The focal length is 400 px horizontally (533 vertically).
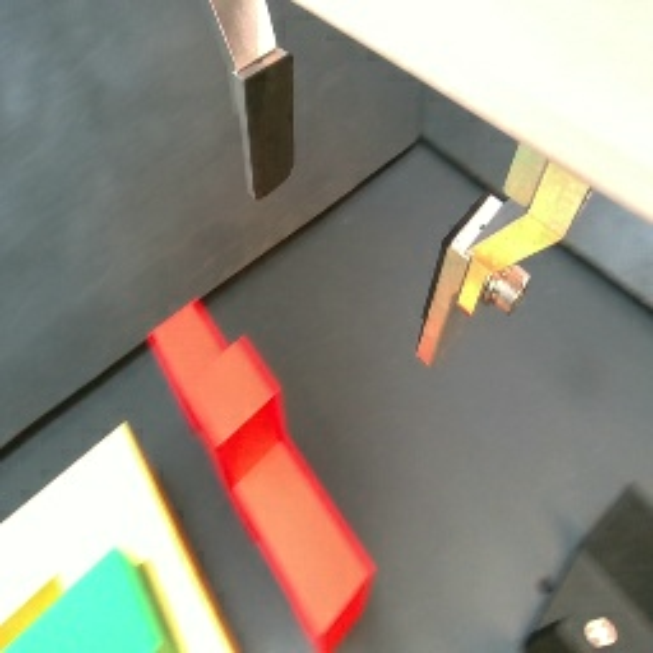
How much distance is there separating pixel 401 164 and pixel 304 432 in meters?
0.253

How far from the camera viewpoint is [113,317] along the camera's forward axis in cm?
29.3

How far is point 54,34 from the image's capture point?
0.271m

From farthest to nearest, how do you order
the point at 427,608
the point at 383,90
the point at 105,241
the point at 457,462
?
the point at 383,90 > the point at 105,241 > the point at 457,462 > the point at 427,608

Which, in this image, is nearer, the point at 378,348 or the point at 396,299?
the point at 378,348

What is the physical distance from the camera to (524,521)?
0.805ft

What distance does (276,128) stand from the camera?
140 mm

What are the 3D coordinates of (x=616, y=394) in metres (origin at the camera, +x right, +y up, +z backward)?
(0.216, -0.035, -0.287)

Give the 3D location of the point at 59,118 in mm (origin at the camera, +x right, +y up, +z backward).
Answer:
(-179, 110, -274)

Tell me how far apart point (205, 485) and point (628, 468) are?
278 millimetres

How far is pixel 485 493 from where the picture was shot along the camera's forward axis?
0.254 m

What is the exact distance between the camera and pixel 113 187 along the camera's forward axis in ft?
0.953

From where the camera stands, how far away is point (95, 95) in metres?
0.283

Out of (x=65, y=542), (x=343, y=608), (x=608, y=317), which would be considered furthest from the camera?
(x=608, y=317)

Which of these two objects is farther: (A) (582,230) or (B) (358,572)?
(A) (582,230)

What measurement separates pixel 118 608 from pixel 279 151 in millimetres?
144

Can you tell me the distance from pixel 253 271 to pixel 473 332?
0.187 meters

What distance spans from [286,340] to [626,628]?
0.244 metres

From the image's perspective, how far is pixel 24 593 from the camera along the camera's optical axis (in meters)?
0.181

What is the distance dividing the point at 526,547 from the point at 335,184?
0.882ft

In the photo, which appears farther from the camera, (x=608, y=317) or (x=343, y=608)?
(x=608, y=317)

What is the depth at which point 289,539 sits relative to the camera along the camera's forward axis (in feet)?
0.585

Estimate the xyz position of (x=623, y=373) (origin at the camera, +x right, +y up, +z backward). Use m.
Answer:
(0.227, -0.025, -0.295)
